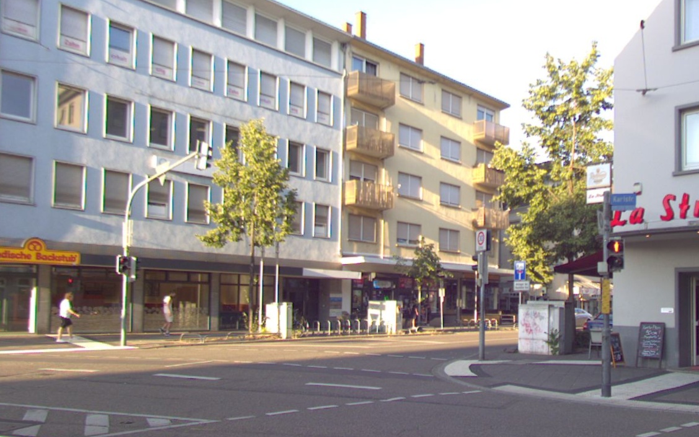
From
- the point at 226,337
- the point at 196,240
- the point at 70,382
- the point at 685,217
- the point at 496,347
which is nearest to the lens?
the point at 70,382

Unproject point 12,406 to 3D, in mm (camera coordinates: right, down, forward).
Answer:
(-4598, 2547, 8980)

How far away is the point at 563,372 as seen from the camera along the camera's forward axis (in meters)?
14.1

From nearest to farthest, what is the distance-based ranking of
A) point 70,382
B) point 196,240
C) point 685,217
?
point 70,382, point 685,217, point 196,240

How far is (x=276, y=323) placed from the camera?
89.1 feet

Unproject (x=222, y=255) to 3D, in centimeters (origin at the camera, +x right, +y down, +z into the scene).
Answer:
(-594, 175, 3047)

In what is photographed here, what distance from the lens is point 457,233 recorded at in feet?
138

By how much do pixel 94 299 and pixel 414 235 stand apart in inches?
728

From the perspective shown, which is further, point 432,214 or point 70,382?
point 432,214

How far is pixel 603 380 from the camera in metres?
12.6

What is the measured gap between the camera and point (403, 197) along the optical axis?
128ft

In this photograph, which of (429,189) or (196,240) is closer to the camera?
(196,240)

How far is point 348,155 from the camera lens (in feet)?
119

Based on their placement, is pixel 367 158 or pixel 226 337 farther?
pixel 367 158

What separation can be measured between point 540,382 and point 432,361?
563 centimetres

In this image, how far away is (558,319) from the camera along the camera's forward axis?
18.2 m

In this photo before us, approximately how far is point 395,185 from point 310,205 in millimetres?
6795

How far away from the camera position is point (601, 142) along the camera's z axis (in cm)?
2106

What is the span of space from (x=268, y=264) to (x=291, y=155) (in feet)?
23.2

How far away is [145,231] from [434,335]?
14998 millimetres

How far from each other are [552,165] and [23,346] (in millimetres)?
19773

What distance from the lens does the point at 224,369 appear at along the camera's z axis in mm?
14740

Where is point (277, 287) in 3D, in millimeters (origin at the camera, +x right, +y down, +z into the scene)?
(-3236, 3118, 28903)
